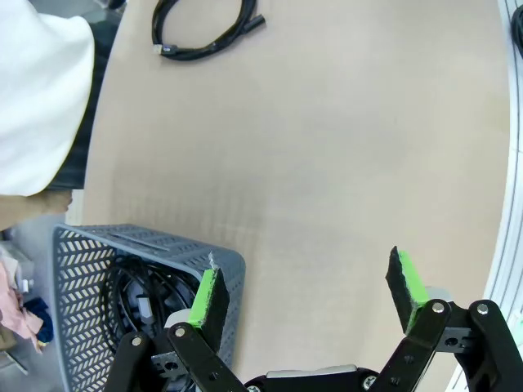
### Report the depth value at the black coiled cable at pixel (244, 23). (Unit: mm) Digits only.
338

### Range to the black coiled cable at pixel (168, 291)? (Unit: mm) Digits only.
357

